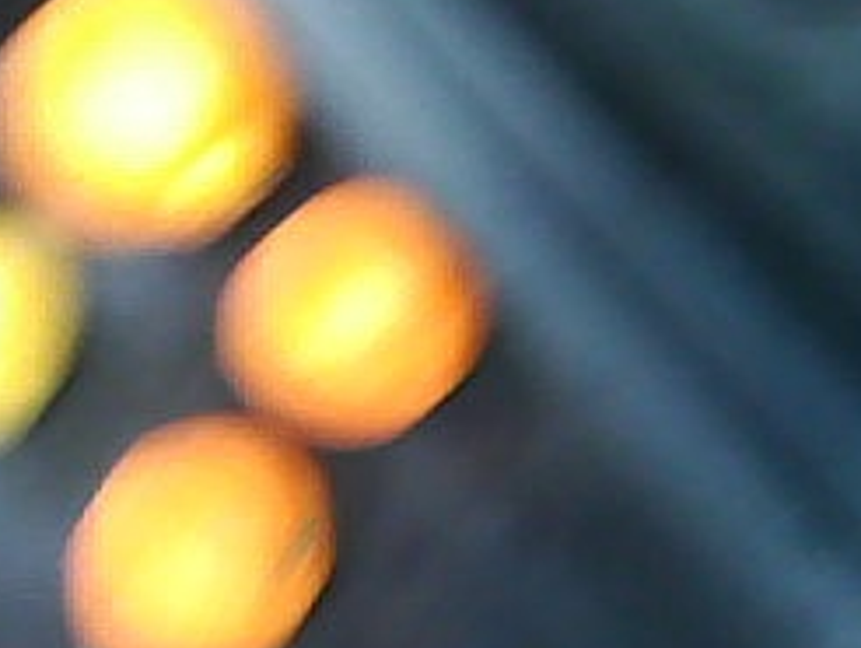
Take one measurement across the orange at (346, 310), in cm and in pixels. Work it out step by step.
True size: about 7.5 cm
Edges: (273, 230), (433, 406)
Size in pixels = sqrt((433 - 273)^2 + (406 - 230)^2) = 238 px
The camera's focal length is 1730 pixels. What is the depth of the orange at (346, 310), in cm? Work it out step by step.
Distance = focal length * true size / size in pixels = 1730 * 7.5 / 238 = 54.5 cm
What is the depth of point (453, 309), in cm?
54.1
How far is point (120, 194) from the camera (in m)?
0.60
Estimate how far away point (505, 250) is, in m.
0.51
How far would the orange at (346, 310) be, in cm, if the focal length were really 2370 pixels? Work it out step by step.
Distance = focal length * true size / size in pixels = 2370 * 7.5 / 238 = 74.7 cm
